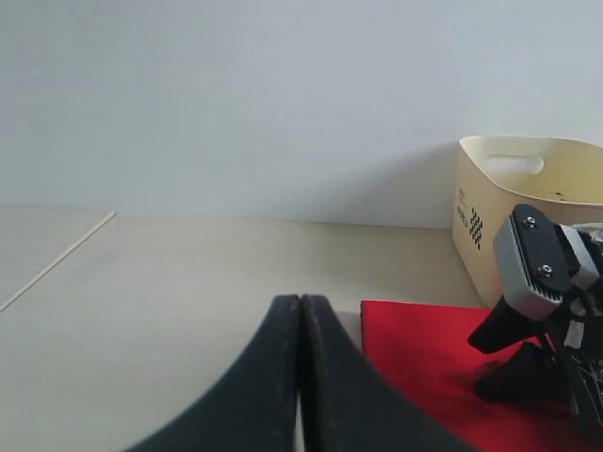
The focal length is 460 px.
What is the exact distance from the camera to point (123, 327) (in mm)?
452

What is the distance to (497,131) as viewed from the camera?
23.78 inches

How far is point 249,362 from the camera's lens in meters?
0.083

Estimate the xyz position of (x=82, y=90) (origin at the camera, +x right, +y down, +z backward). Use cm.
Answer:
(-29.0, -15.2, -62.4)

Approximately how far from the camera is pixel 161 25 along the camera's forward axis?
0.579 meters

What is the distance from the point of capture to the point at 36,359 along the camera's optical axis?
0.411 metres

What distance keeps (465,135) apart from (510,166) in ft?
0.267

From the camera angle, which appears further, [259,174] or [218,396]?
[259,174]

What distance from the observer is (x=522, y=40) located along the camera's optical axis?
554 millimetres

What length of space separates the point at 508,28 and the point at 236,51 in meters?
0.325

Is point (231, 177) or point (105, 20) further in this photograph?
point (231, 177)

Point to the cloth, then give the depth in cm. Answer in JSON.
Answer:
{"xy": [415, 348], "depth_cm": 40.3}

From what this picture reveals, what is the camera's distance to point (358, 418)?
66 millimetres

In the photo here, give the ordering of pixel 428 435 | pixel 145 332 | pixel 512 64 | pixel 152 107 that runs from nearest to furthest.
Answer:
pixel 428 435
pixel 145 332
pixel 512 64
pixel 152 107

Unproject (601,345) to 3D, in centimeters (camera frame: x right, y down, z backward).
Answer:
(16.4, 7.6, -25.4)

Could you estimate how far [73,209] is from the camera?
70.9cm

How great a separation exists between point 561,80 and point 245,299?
46.0cm

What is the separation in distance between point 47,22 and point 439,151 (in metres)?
0.528
